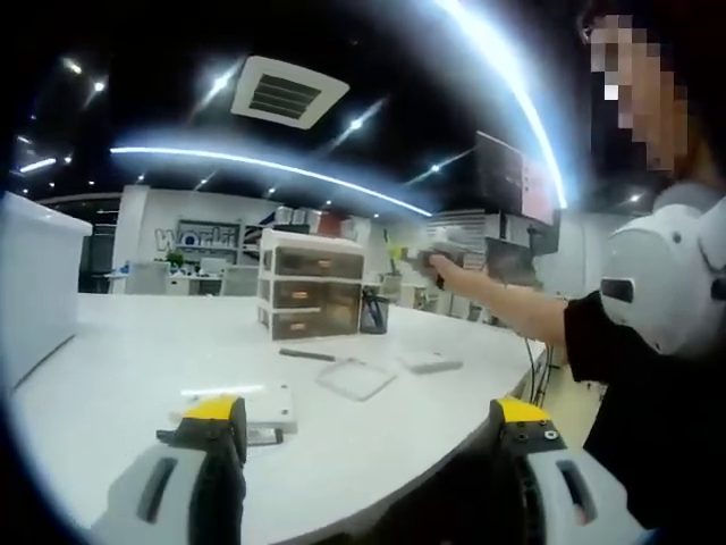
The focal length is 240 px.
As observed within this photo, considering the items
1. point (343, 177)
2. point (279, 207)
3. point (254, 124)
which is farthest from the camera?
point (279, 207)

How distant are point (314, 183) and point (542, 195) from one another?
171.92 inches

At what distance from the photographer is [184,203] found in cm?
386.5

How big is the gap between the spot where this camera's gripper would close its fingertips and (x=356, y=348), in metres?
0.411

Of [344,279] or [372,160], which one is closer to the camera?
[344,279]

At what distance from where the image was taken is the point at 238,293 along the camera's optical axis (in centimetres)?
195.6

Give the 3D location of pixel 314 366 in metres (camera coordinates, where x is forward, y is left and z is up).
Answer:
(0.395, 0.092, -0.135)

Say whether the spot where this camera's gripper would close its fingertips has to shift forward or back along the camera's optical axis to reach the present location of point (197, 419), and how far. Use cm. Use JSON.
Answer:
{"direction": "back", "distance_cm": 5.4}

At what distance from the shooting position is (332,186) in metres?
4.611

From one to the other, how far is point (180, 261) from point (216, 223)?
2.375 meters

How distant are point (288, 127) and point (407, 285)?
3379 millimetres

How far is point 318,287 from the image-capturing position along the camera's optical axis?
534mm

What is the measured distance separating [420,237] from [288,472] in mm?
5648

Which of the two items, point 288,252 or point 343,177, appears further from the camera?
point 343,177

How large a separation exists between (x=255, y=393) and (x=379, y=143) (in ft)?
11.177

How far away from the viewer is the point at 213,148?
2.633 m

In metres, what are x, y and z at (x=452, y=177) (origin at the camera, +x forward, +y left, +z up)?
(3.625, -1.461, 1.910)

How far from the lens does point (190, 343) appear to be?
0.383 meters

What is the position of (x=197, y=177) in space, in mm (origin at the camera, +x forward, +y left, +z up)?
(3567, 3446, 2254)

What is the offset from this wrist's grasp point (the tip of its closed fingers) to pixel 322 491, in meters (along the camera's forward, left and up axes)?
(0.009, 0.032, -0.106)

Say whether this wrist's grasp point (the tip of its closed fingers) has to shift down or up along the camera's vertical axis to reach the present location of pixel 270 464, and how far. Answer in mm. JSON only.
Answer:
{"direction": "down", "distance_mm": 101}

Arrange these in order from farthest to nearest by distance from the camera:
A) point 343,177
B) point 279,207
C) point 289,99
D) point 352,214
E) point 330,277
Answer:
point 352,214 > point 279,207 > point 343,177 > point 289,99 > point 330,277

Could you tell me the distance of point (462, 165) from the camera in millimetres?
3146

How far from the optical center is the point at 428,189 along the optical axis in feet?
13.844

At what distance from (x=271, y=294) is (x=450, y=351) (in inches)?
16.92

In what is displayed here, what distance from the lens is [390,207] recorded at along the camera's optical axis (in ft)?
18.135

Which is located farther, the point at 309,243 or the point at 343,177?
the point at 343,177
